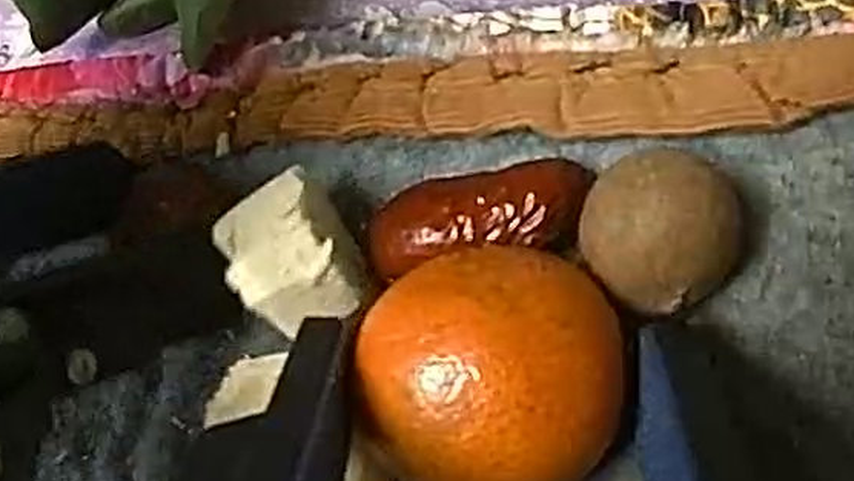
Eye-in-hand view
Input: Is the right half of the image free of the brown round fruit at (664, 220)?
Output: No
Input: Pushing the orange at (493, 360) over toward the brown round fruit at (664, 220): right or left, camera view?
Output: Right
